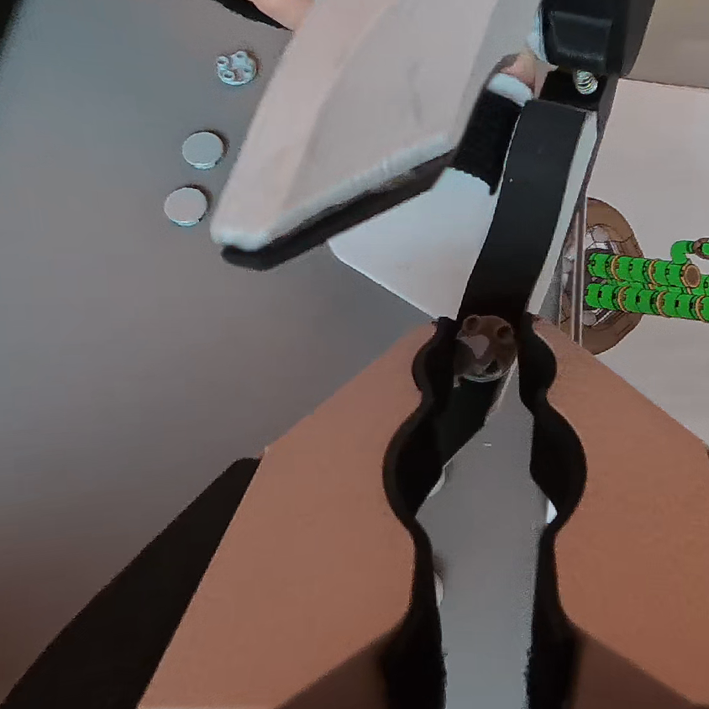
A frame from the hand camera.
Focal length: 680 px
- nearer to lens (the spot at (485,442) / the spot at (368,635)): the spot at (368,635)
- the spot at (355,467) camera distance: 9.5 cm
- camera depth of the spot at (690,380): 22.5 cm
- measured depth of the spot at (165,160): 29.7 cm
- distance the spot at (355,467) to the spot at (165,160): 23.3 cm
